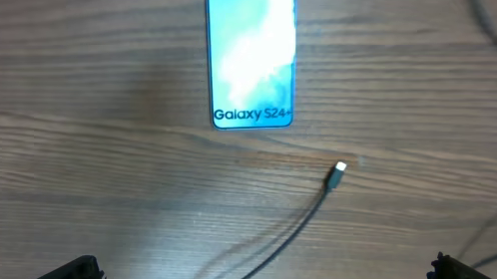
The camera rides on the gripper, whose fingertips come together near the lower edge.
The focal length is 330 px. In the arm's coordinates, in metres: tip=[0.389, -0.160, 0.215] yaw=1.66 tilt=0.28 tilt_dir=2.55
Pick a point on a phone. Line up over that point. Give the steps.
Phone: pixel (249, 5)
Going straight down, the gripper lands at: (215, 142)
Gap right in the picture ≈ 0.030 m
Gap up in the picture ≈ 0.118 m
Picture right, in the arm's axes = (cos(yaw), sin(yaw)) = (cos(1.66), sin(1.66)) = (-0.089, 0.996)
Picture up, in the arm's axes = (-sin(yaw), cos(yaw)) = (-0.996, -0.089)
Move = gap right × picture right + gap up × picture up = 0.030 × (-0.089, 0.996) + 0.118 × (-0.996, -0.089) = (-0.120, 0.019) m
Goal = tip + move = (0.389, -0.160) + (-0.120, 0.019) = (0.269, -0.141) m
Length of the move = √((-0.120)² + 0.019²) = 0.121 m
Lined up to begin with (within 0.02 m)? 0.121 ≥ 0.02, so no
